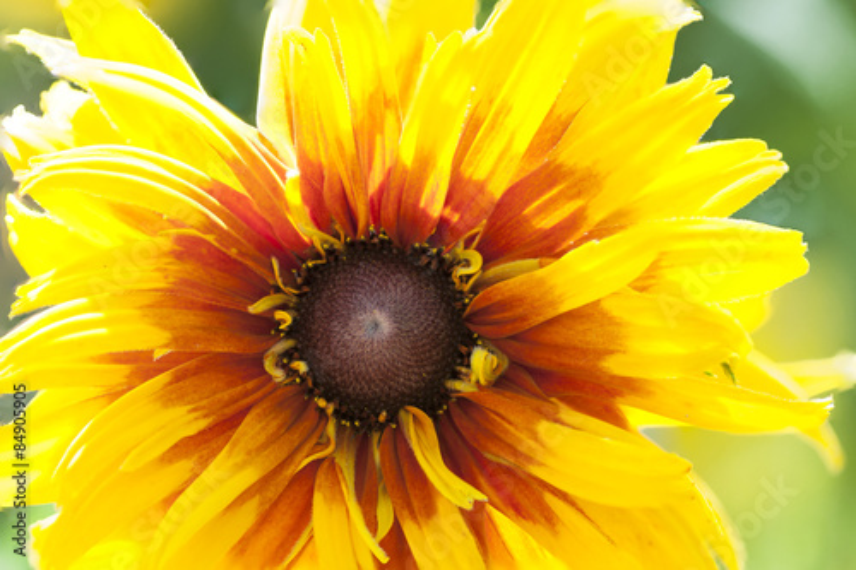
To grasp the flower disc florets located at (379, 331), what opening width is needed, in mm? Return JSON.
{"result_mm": 20}
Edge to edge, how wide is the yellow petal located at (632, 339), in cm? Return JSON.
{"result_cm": 0.9}
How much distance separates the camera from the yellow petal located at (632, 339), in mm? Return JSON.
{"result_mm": 143}
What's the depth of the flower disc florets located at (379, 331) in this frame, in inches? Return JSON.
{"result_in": 6.0}
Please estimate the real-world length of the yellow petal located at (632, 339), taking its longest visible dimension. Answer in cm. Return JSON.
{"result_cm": 2.5}
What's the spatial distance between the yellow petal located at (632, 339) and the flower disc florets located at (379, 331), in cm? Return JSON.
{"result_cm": 2.7}
